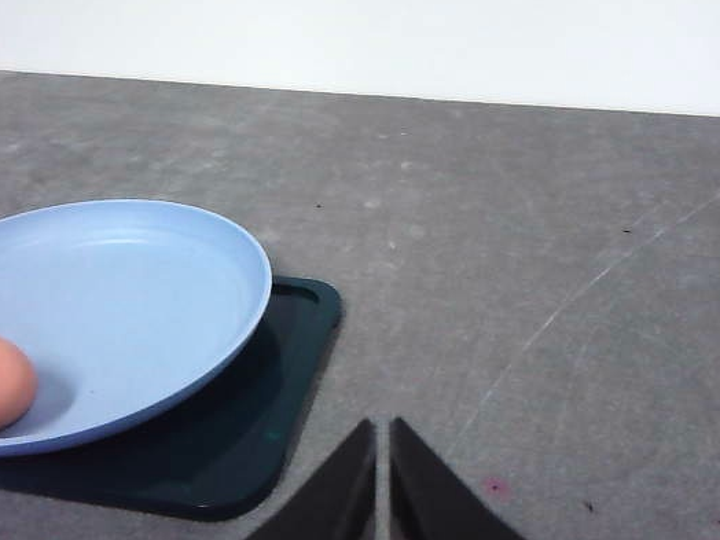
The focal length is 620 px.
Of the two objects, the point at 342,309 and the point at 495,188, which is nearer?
the point at 342,309

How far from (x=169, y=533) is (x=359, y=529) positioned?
0.18 meters

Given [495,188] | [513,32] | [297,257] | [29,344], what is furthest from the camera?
[513,32]

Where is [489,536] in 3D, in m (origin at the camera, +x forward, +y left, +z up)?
(0.077, -0.016, -0.034)

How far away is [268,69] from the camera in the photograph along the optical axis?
2.411 ft

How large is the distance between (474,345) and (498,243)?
0.387 ft

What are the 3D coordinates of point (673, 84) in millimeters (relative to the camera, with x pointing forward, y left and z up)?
(660, -334, 197)

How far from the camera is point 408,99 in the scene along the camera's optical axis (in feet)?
2.36

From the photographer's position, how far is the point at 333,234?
17.44 inches

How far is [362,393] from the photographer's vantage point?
0.30 m

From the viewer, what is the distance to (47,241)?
386 millimetres

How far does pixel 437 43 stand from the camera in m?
0.68

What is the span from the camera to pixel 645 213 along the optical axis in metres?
0.47

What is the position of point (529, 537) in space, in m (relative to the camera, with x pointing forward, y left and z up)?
(0.237, -0.066, -0.104)

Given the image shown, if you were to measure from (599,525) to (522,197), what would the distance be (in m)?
0.30

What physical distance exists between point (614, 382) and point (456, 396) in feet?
0.27

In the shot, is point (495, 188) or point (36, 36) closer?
point (495, 188)

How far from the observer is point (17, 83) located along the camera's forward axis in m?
0.75

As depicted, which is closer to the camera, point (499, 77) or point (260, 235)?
point (260, 235)

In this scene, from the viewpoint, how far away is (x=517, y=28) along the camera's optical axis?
661 millimetres

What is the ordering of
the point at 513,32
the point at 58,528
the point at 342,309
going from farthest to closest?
1. the point at 513,32
2. the point at 342,309
3. the point at 58,528

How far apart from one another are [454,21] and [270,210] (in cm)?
34.0

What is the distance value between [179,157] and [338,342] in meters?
0.30
